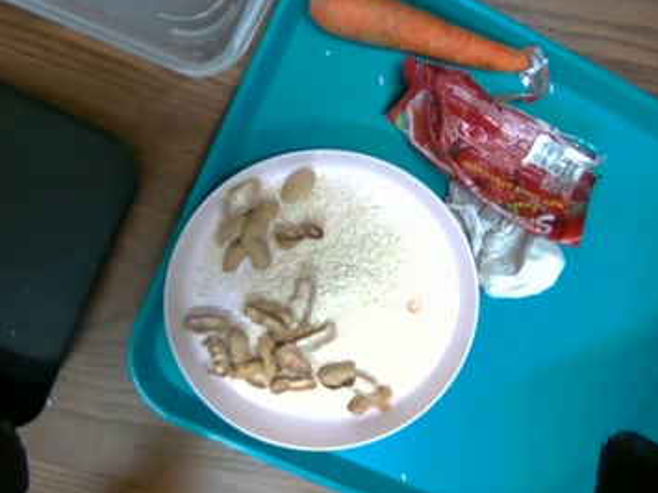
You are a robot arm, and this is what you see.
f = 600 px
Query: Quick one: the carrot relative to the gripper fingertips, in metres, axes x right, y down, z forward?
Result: (0.023, -0.156, 0.222)
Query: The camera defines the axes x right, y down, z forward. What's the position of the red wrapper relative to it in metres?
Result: (0.108, -0.054, 0.347)
